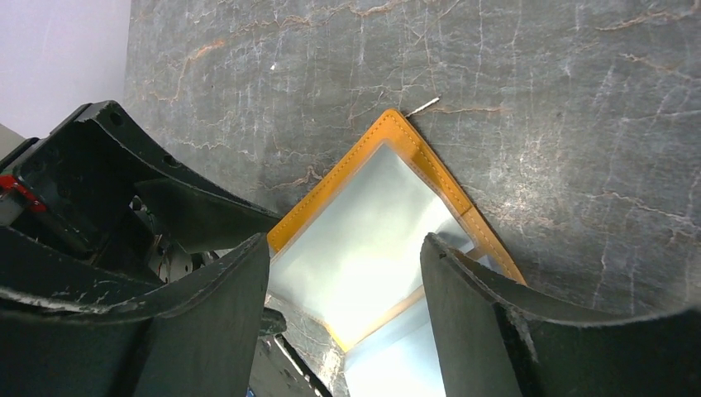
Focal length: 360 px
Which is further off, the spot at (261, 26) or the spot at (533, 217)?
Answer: spot at (261, 26)
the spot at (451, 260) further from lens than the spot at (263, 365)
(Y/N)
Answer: N.
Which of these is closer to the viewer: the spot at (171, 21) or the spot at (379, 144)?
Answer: spot at (379, 144)
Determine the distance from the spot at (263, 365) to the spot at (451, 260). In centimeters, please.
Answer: 19.8
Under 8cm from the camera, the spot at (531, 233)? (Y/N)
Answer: N.
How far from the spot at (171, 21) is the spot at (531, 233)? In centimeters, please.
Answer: 39.8
